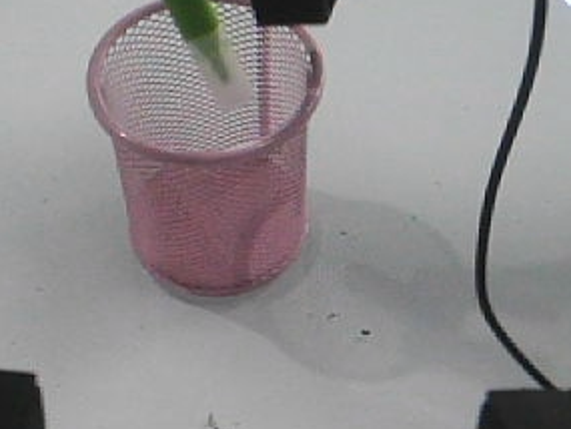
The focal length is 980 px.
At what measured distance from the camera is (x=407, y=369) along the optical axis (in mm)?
406

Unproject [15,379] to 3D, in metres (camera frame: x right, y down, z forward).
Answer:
(-0.030, 0.019, 0.110)

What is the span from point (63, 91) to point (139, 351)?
0.158m

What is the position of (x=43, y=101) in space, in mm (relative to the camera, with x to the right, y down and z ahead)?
(-123, -57, 496)

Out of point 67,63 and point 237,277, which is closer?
point 237,277

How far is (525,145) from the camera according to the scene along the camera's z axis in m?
0.477

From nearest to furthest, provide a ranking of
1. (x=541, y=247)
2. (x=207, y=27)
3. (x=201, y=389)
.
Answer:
(x=207, y=27), (x=201, y=389), (x=541, y=247)

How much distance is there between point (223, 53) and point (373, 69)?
13.0 cm

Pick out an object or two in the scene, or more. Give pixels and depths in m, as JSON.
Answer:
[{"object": "holder", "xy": [203, 165], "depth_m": 0.345}]

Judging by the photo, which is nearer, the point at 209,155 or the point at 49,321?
the point at 209,155

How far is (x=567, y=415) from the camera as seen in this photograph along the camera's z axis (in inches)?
4.21

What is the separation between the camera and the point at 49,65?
0.511 meters

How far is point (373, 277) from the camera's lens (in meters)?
0.433

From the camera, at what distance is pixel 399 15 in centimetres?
53.2

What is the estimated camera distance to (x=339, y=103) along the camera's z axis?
49.4 cm

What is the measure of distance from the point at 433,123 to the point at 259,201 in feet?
0.463

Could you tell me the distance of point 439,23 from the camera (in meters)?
0.528

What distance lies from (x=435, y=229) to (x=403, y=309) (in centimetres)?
4.6
